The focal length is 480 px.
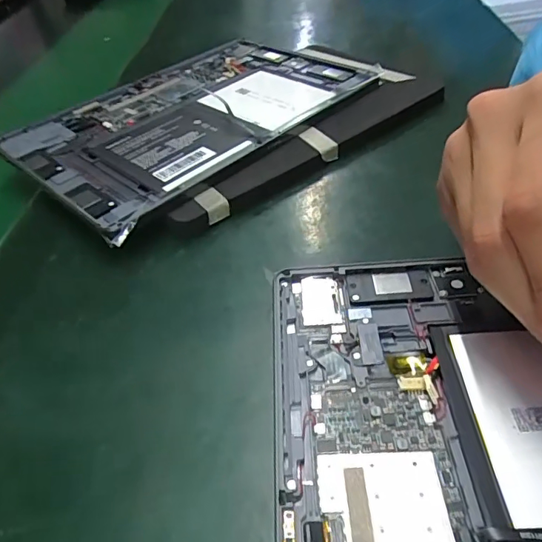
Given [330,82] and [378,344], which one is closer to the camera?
[378,344]

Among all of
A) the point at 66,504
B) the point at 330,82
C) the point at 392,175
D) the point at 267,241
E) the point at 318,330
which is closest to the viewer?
the point at 66,504

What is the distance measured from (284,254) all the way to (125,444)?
0.419 ft

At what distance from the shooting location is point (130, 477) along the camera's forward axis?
0.588 feet

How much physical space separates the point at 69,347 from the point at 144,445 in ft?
0.226

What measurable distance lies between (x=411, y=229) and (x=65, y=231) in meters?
0.207

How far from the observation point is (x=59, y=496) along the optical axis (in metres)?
0.176

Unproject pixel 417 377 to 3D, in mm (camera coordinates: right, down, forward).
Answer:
(56, 41, 183)

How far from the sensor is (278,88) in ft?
1.273

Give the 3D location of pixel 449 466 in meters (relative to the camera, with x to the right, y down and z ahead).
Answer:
(0.059, 0.064, 0.159)

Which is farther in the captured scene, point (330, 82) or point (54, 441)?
point (330, 82)

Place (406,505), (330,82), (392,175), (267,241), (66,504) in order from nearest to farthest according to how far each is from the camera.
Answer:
(406,505), (66,504), (267,241), (392,175), (330,82)

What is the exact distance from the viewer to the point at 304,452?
16.7 centimetres

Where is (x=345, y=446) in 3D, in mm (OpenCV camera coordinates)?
(26, 61, 167)

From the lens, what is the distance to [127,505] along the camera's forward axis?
172 mm

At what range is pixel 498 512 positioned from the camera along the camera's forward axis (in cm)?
14.9

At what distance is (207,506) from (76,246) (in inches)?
6.87

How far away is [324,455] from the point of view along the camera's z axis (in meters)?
0.164

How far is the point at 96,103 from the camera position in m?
0.384

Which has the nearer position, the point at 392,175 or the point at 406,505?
the point at 406,505

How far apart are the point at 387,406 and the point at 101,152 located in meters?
0.256

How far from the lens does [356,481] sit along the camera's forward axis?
0.515ft

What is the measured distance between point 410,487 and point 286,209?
0.598 ft
